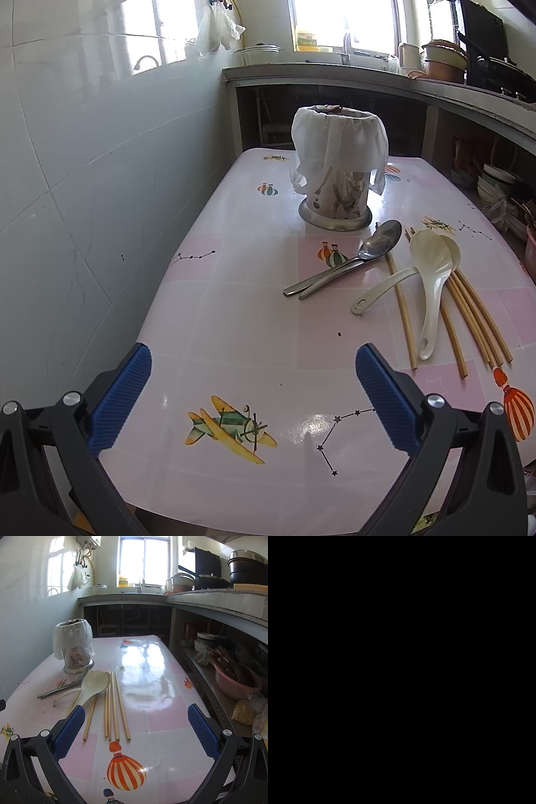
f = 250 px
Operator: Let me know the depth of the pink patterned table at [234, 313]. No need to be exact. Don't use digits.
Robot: ten inches
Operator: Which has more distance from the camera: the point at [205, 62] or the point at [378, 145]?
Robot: the point at [205, 62]
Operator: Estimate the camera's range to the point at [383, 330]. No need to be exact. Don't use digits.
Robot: nine inches
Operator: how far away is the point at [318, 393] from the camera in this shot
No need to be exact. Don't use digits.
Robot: seven inches
